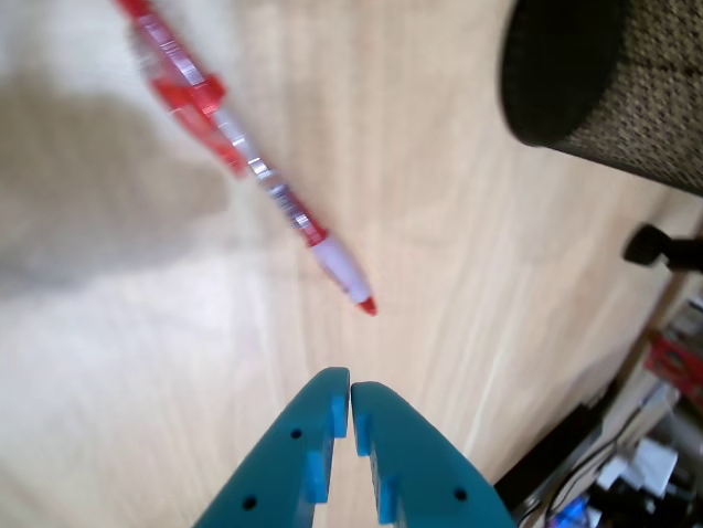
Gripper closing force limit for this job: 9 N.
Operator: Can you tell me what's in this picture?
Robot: A red and clear pen lies on a pale wood-grain surface in front of a blue two-fingered gripper, with a dark textured object at the upper right and some clutter at the lower right.
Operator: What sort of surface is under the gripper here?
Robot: It's a light surface with a wood-grain look, like a tabletop.
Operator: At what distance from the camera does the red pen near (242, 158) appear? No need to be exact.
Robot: About 162mm
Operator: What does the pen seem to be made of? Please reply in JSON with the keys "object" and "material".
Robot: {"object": "pen", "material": "plastic"}
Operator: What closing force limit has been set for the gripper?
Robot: 9 N
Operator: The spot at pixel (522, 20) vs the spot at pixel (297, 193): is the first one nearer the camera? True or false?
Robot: False
